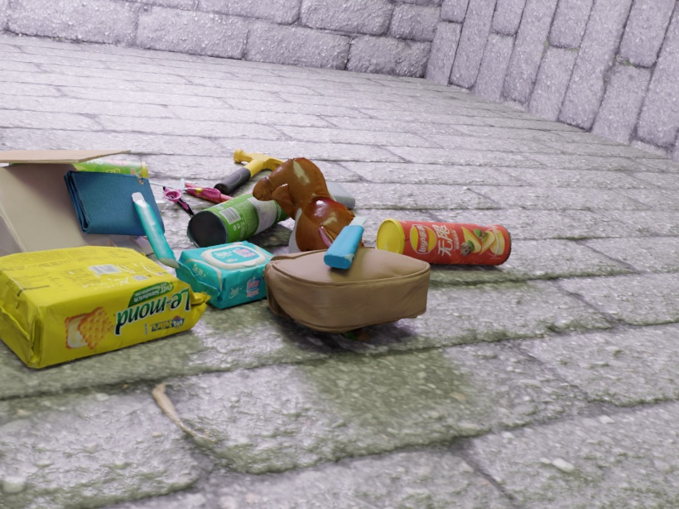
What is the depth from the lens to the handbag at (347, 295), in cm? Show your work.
Edges: (267, 297), (429, 283)
Real size across the view ~ 20.4 cm
Apparent size = sqrt((429 - 267)**2 + (297 - 283)**2) = 163 px
Focal length ~ 760 px
Distance from the camera = focal length * real size / apparent size = 760 * 20.4 / 163 = 95.1 cm
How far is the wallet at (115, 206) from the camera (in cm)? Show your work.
Edges: (65, 174), (164, 230)
Real size across the view ~ 16.1 cm
Apparent size = sqrt((164 - 65)**2 + (230 - 174)**2) = 114 px
Distance from the camera = focal length * real size / apparent size = 760 * 16.1 / 114 = 107.3 cm
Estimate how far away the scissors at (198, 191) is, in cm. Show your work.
Edges: (178, 184), (230, 199)
Real size across the view ~ 9.3 cm
Apparent size = sqrt((230 - 178)**2 + (199 - 184)**2) = 54 px
Distance from the camera = focal length * real size / apparent size = 760 * 9.3 / 54 = 130.9 cm
